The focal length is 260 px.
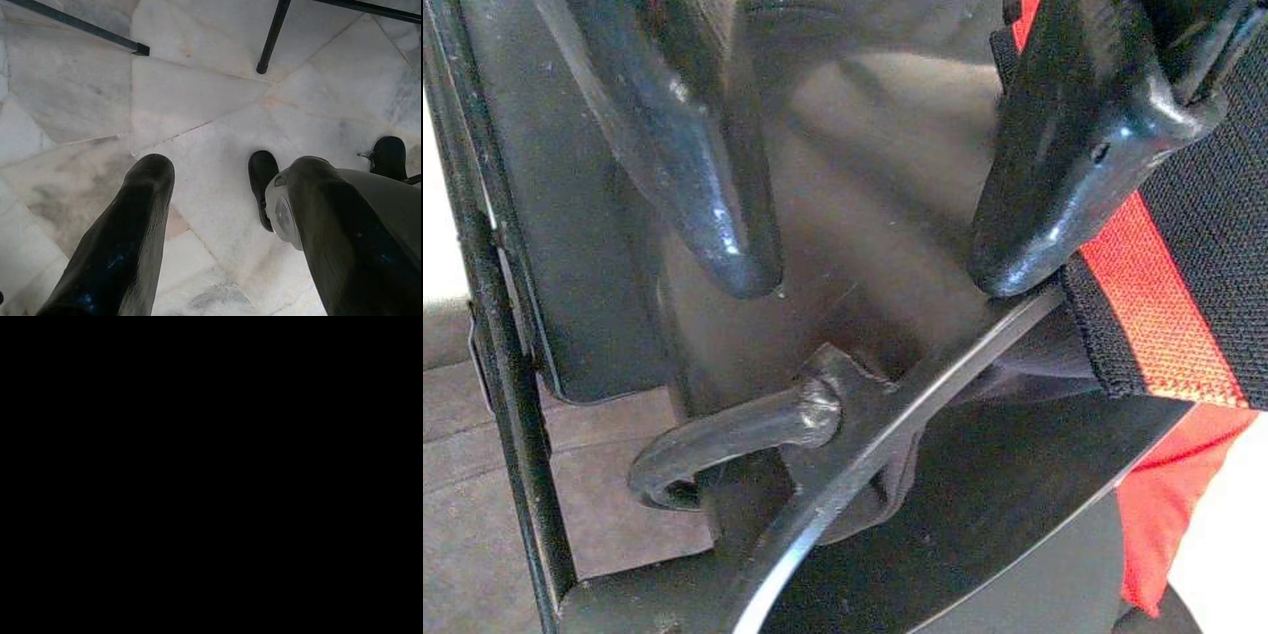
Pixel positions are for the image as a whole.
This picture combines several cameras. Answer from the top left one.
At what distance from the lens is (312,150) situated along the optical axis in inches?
24.04

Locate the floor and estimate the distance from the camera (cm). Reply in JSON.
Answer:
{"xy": [198, 99], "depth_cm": 61.0}

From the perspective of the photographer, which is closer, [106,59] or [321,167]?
[321,167]

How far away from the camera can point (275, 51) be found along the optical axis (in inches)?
23.29

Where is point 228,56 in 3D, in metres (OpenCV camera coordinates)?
(0.037, -0.240, 0.597)

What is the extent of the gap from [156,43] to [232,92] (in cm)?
20.9

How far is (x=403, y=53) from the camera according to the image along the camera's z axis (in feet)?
1.904

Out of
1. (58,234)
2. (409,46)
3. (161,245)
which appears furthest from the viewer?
(58,234)

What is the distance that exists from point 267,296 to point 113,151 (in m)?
0.510

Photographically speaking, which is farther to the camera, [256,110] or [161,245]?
[256,110]

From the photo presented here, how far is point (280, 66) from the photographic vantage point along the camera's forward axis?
23.39 inches

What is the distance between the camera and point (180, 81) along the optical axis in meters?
0.608

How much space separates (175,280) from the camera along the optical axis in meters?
0.654

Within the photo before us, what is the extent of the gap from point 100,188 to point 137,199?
0.628m

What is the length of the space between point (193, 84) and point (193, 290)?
1.632ft

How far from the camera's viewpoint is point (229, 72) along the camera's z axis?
600 millimetres

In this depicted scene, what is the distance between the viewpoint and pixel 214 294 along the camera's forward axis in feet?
2.137

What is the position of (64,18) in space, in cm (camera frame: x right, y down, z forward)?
(-25.9, -25.3, 45.7)
